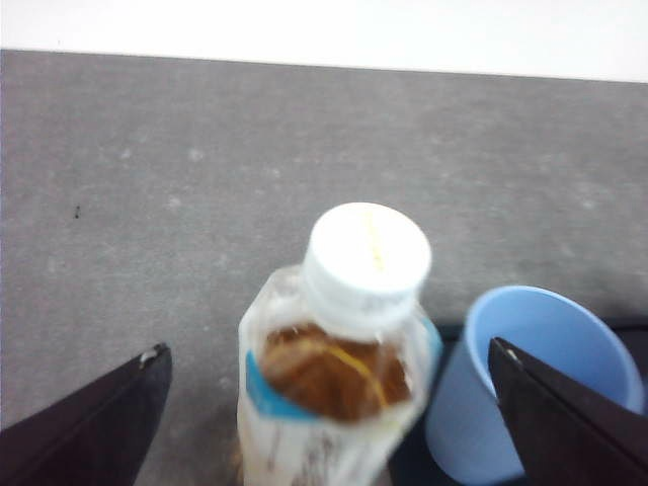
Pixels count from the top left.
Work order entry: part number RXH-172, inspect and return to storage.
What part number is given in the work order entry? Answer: The part number is RXH-172.
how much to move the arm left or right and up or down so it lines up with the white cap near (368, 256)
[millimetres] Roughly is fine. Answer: 8 mm right; 28 mm up
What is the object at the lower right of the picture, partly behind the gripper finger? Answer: It is a light blue cup with an open, round top.
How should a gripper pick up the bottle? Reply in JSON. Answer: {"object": "bottle", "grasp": "close the fingers around the sides of the body", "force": "gentle but firm", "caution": "keep it upright and avoid bumping the cup next to it"}
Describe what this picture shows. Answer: A clear bottle with a white lid and brown contents stands beside a light blue cup on a dark grey surface, with two black gripper fingers reaching in from the bottom corners.
